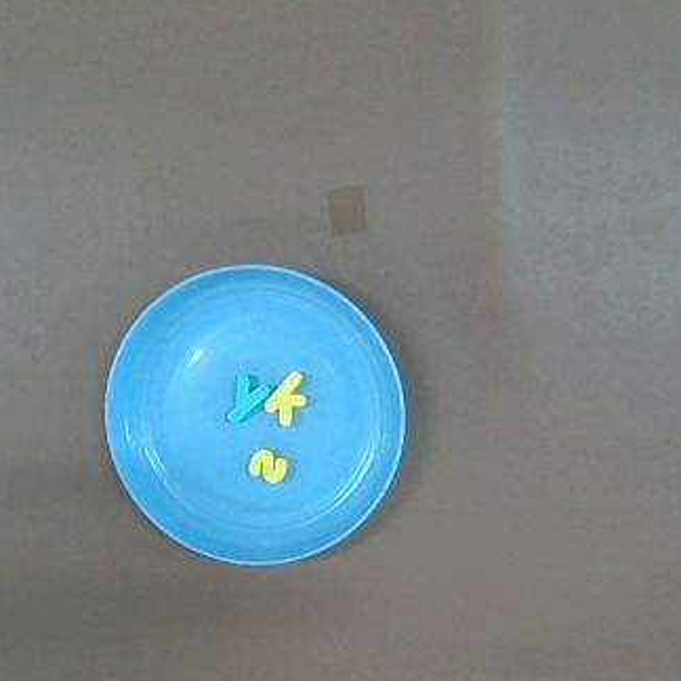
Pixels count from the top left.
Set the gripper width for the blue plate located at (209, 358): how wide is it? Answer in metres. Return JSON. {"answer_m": 0.196}
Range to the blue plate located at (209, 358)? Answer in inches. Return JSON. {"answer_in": 21.5}
